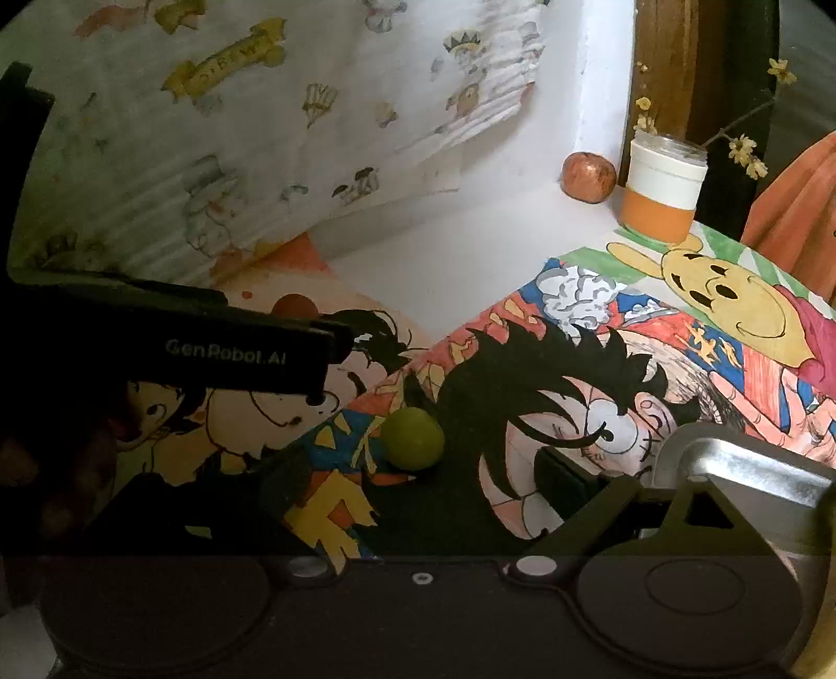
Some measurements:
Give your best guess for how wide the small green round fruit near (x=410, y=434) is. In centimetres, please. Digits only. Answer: 2.5
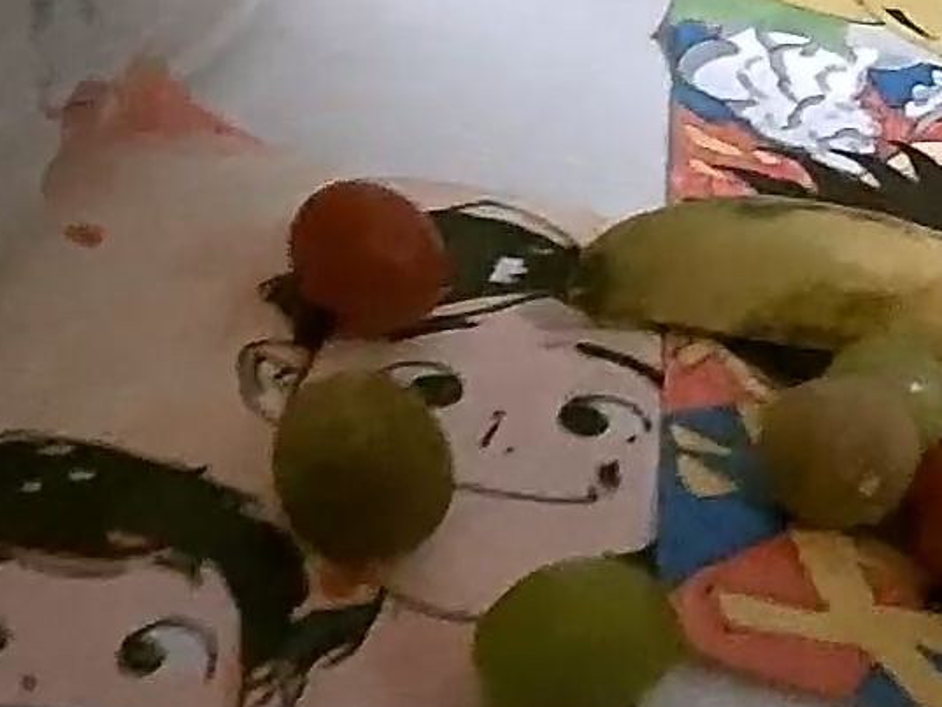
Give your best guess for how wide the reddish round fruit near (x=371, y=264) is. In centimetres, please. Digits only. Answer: 3.2
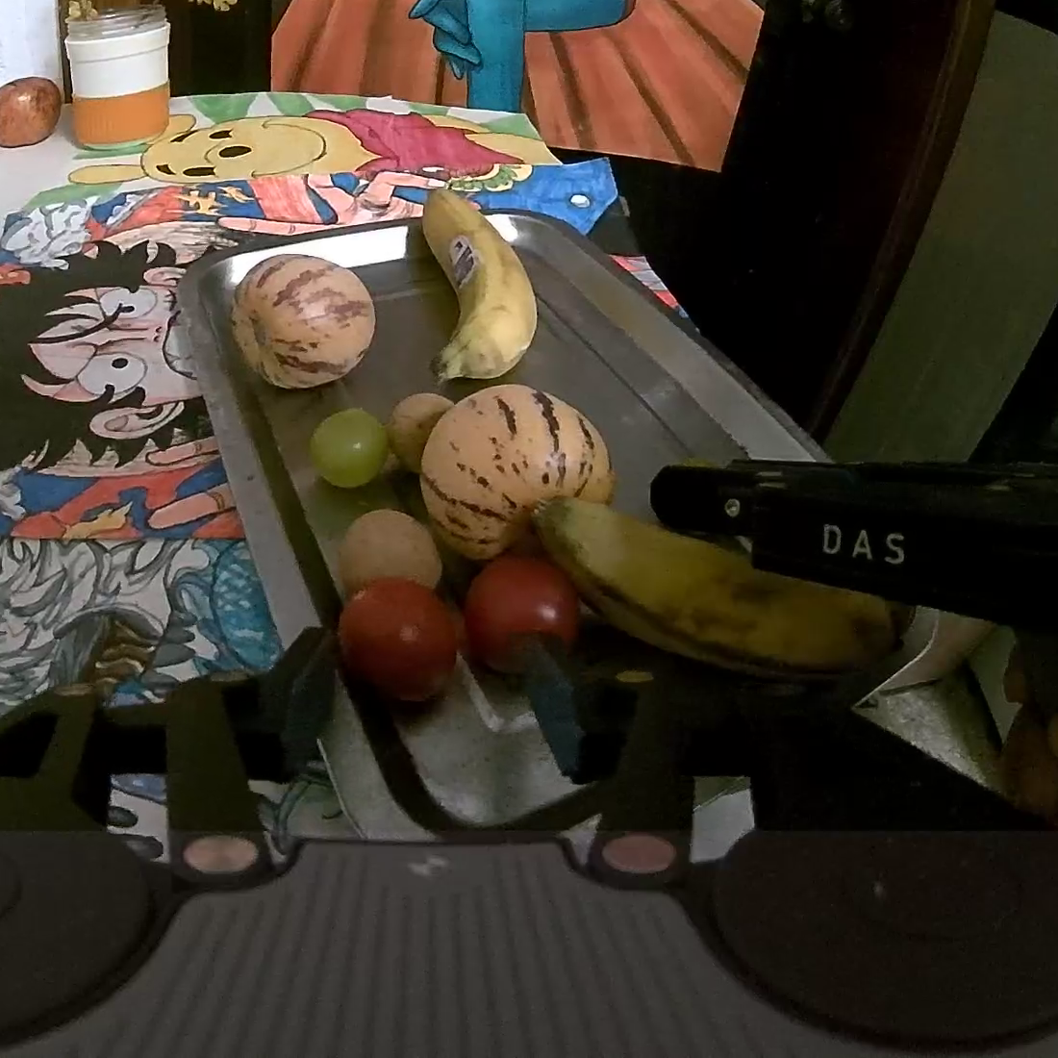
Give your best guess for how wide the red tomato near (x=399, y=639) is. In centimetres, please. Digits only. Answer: 3.0
